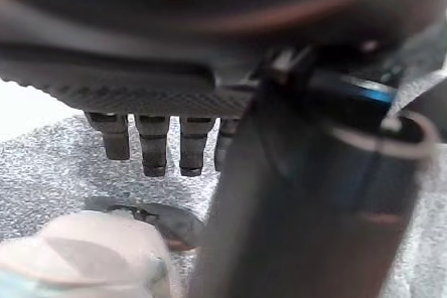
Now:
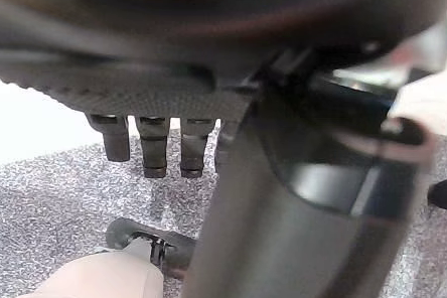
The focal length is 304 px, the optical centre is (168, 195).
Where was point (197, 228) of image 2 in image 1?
[167, 196]
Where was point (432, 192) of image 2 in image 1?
hidden
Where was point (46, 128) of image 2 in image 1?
out of view
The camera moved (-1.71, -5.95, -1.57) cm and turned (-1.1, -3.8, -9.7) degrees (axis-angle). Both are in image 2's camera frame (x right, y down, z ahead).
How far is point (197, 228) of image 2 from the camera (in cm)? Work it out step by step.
In image 1: (167, 196)
Lens distortion: small
With the camera's turn undone = (167, 196) rotated by (1.1, 3.8, 9.7) degrees = (187, 192)
Parallax in y = 192 − 228 = -36 px
Pixels from centre = 192 − 195 = -3 px
Depth = (focal length × move down − pixels from centre × move ahead) ÷ parallax = (304 × (-5.95) − (-3) × (-1.57)) ÷ (-36) = (-1808.8 − 4.71) ÷ (-36) = -1813.51 ÷ (-36) = 50.4 cm
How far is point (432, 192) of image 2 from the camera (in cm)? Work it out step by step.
In image 1: hidden, so can't triangulate
Estimated depth ≈ 54.5 cm
